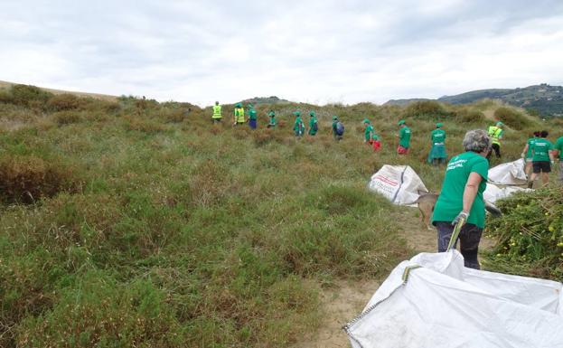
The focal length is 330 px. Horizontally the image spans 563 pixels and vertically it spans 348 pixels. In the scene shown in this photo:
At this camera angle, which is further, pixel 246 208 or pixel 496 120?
pixel 496 120

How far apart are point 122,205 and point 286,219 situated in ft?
6.91

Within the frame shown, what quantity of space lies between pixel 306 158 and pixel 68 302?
22.4ft

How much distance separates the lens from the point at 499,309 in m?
1.68

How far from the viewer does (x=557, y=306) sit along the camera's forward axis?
1.91 metres

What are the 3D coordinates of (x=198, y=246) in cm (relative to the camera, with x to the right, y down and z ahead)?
(-91, 79, 365)

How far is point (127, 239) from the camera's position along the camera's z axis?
354cm

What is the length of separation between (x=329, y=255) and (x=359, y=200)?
1.85 meters

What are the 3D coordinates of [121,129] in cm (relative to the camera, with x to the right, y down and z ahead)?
(-479, -133, 1001)

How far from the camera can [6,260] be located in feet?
9.38

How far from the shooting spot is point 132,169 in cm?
591

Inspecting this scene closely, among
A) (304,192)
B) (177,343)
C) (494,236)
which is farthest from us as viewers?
(304,192)

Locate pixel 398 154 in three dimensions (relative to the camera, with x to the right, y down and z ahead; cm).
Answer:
(370, -63, 1052)

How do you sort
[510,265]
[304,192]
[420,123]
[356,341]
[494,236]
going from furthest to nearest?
[420,123] → [304,192] → [494,236] → [510,265] → [356,341]

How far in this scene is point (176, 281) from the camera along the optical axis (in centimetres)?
303

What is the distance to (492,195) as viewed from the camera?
19.7 ft

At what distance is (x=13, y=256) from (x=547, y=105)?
77498 millimetres

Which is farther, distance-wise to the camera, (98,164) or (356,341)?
(98,164)

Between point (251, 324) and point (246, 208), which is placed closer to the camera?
point (251, 324)

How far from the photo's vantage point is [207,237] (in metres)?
3.79

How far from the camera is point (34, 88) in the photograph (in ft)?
50.0

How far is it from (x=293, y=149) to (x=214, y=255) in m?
6.36

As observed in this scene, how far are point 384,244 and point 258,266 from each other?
154cm
